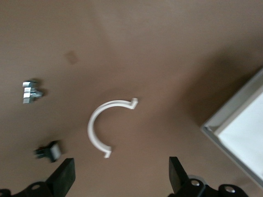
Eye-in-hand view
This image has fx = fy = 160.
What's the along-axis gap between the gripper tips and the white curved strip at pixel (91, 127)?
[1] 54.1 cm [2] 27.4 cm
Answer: 2
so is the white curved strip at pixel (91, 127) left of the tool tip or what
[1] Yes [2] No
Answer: 1
